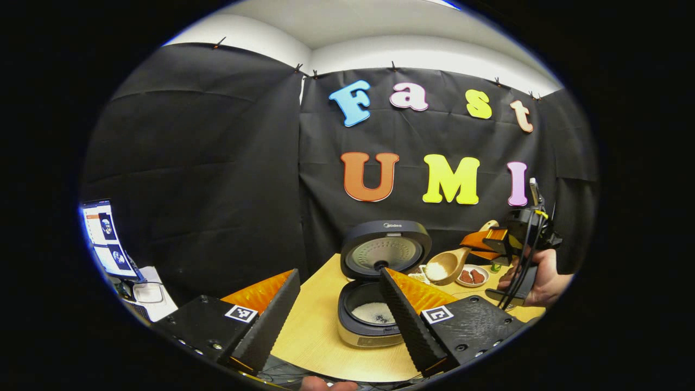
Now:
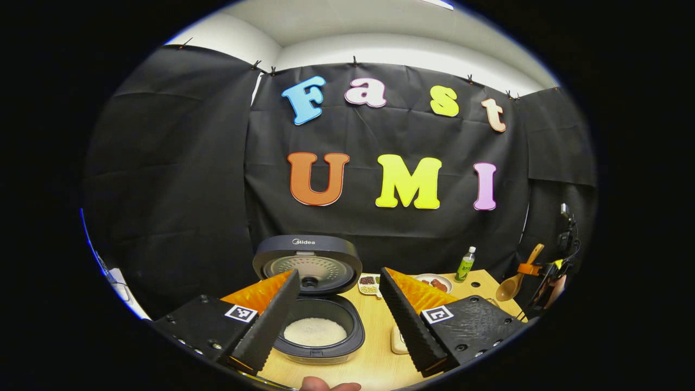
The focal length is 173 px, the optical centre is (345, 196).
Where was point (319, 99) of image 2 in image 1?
[366, 102]
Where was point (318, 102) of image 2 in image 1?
[366, 105]
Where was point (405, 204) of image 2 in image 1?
[448, 200]
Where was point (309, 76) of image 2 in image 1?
[353, 80]
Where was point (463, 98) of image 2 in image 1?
[494, 101]
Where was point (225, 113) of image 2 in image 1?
[276, 114]
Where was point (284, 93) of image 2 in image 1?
[331, 96]
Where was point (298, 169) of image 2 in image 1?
[351, 167]
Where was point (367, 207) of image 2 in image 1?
[415, 202]
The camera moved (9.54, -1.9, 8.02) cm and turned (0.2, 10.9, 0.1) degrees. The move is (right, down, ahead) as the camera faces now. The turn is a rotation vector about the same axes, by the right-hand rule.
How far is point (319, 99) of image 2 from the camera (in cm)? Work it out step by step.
Match in image 1: (366, 102)
Lens distortion: too large to triangulate
Depth by eye ≈ 79.7 cm
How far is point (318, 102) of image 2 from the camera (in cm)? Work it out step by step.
Match in image 1: (366, 105)
Lens distortion: too large to triangulate
Depth by eye ≈ 80.3 cm
